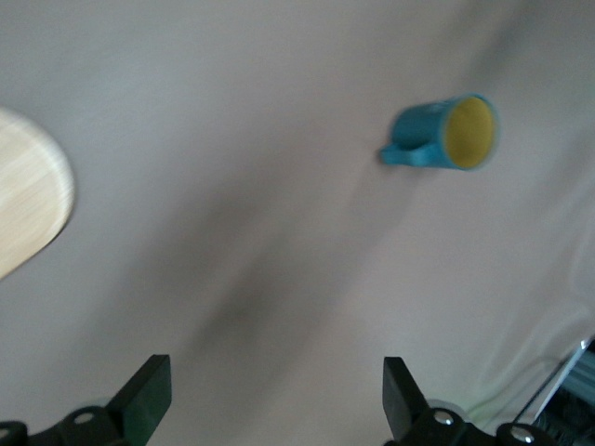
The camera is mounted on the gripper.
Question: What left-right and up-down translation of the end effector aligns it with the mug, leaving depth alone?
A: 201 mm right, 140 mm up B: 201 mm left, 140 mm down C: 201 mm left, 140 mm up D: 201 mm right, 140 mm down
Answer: A: 201 mm right, 140 mm up

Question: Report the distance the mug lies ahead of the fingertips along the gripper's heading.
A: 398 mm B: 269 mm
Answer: B: 269 mm

